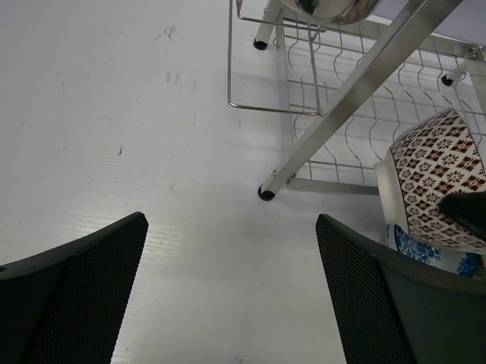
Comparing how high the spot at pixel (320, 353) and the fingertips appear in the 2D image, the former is lower.
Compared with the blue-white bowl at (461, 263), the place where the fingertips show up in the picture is higher.
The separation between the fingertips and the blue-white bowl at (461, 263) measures 37.3 cm.
